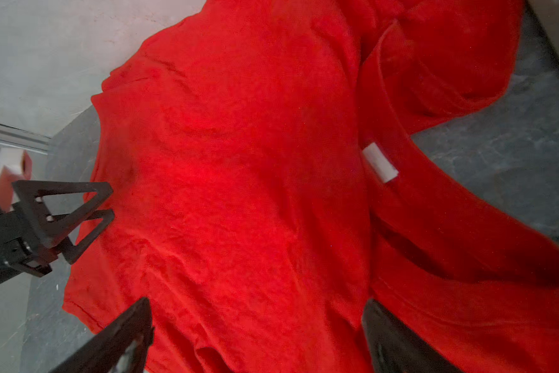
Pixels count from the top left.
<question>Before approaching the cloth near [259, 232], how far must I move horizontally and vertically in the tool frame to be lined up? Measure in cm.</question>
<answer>0.3 cm right and 3.3 cm down.</answer>
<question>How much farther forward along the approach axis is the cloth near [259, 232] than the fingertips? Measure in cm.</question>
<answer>About 9.1 cm.</answer>
